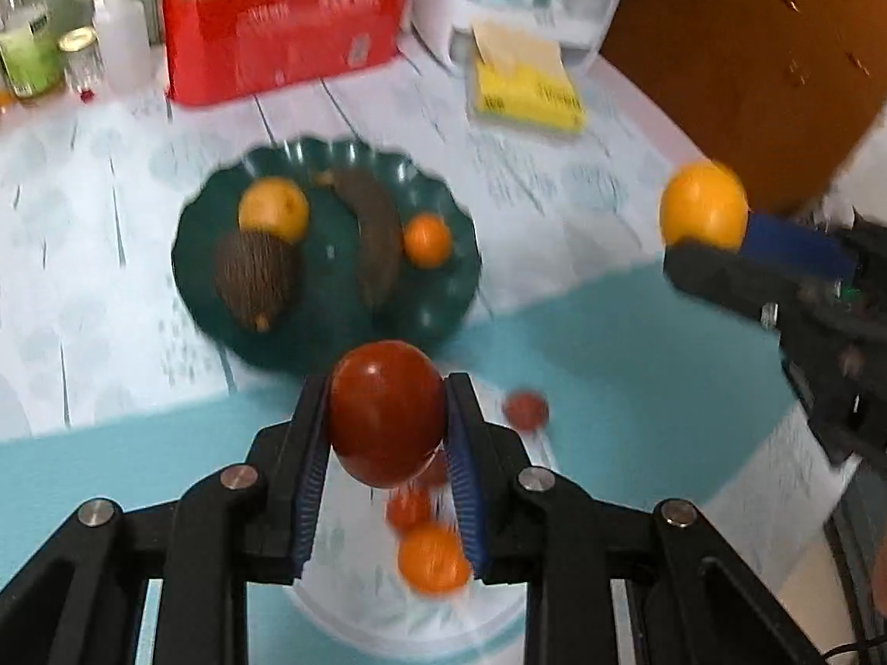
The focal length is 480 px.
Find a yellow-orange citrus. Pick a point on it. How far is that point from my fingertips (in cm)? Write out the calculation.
Where the fingertips would meet: pixel (378, 393), depth ≈ 13.1 cm
Yellow-orange citrus: pixel (274, 209), depth ≈ 34.4 cm
Forward = object depth - fingertip depth = 34.4 - 13.1 = 21.3 cm
Right of the fingertips ≈ -7.7 cm
Down from the fingertips ≈ -7.9 cm
Straight-line distance = √(forward² + right² + down²) = √(21.3² + (-7.7)² + (-7.9)²) = 24.0 cm
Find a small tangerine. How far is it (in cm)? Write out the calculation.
Location: (427, 240)
Edges: (428, 213), (428, 268)
Apparent size = 268 - 213 = 55 px
True size ≈ 4.3 cm
Distance = focal length · true size / apparent size = 480 · 4.3 / 55 = 37.5 cm
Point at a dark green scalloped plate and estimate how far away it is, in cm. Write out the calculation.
Location: (445, 302)
Edges: (173, 278), (474, 226)
Apparent size = √((474 - 173)² + (278 - 226)²) = 305 px
True size ≈ 24.4 cm
Distance = focal length · true size / apparent size = 480 · 24.4 / 305 = 38.4 cm
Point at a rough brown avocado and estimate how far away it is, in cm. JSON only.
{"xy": [254, 278], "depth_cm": 30.4}
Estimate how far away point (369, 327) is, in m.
0.35
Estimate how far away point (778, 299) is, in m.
0.09
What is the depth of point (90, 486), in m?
0.25
